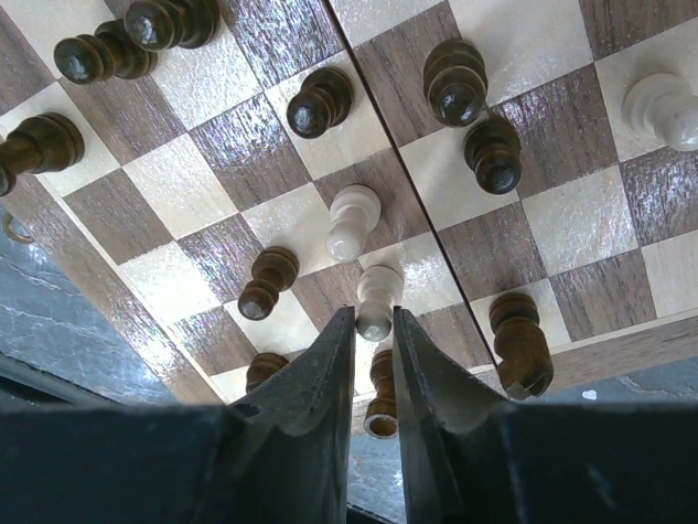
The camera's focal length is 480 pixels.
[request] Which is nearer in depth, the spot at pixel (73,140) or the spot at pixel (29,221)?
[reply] The spot at pixel (73,140)
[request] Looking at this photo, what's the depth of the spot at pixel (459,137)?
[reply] 13.9 centimeters
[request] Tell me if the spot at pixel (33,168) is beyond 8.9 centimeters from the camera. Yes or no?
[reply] Yes
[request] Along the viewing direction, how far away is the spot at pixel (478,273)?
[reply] 16.1 centimeters
